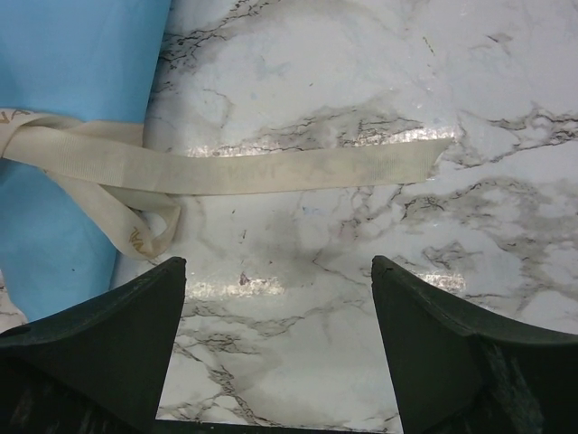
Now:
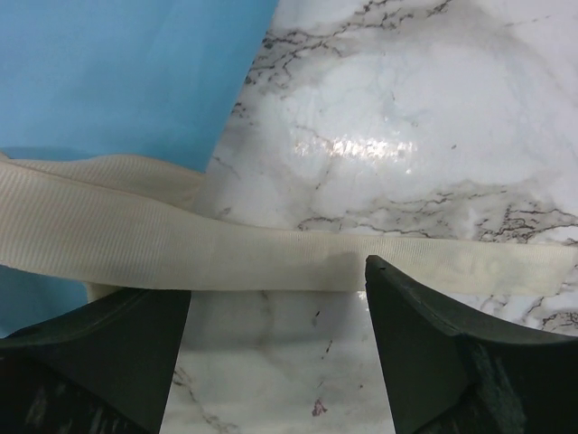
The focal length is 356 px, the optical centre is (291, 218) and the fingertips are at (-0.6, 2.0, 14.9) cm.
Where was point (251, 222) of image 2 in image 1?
[184, 154]
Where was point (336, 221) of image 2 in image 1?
[237, 147]
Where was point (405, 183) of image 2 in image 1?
[280, 115]
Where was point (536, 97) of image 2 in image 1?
[368, 38]
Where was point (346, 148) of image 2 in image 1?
[237, 99]
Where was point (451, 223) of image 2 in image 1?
[317, 139]
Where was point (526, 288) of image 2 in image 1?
[388, 180]
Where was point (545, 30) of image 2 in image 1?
out of view
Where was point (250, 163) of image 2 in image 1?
[179, 118]
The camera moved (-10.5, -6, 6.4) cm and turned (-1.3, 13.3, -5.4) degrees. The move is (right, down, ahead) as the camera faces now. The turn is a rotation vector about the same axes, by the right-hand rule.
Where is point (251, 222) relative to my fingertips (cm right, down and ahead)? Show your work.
In image 1: (184, 154)
Lens distortion: small
Corrected for the turn = (184, 154) rotated by (1.3, -13.3, 5.4) degrees = (93, 123)
Shift in x = 93 - 251 = -158 px
Pixels from centre = 93 - 291 = -198 px
Depth = (focal length × move right - pixels from centre × move ahead) / shift = (356 × (-10.5) - (-198) × 6.4) / (-158) = (-3738 - (-1267.2)) / (-158) = -2470.8 / (-158) = 15.6 cm
Right of the camera = (x - centre x) × depth / focal length = (251 - 291) × 15.6 / 356 = -1.8 cm
Down from the camera = (y - centre y) × depth / focal length = (222 - 218) × 15.6 / 356 = 0.2 cm
From the fingertips = (right, down, depth) - fingertips = (-1.8, 0.2, 15.6) - (-0.6, 2.0, 14.9) = (-1.2, -1.8, 0.7) cm
Between the fingers? no
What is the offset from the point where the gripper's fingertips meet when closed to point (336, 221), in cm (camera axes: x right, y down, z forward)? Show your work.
In image 1: (237, 147)
Lens distortion: small
Corrected for the turn = (237, 147) rotated by (1.3, -13.3, 5.4) degrees = (155, 125)
Shift in x = 155 - 336 = -181 px
Pixels from centre = 155 - 291 = -136 px
Depth = (focal length × move right - pixels from centre × move ahead) / shift = (356 × (-10.5) - (-136) × 6.4) / (-181) = (-3738 - (-870.4)) / (-181) = -2867.6 / (-181) = 15.8 cm
Right of the camera = (x - centre x) × depth / focal length = (336 - 291) × 15.8 / 356 = 2.0 cm
Down from the camera = (y - centre y) × depth / focal length = (221 - 218) × 15.8 / 356 = 0.1 cm
From the fingertips = (right, down, depth) - fingertips = (2.0, 0.1, 15.8) - (-0.6, 2.0, 14.9) = (2.6, -1.9, 0.9) cm
Between the fingers? no
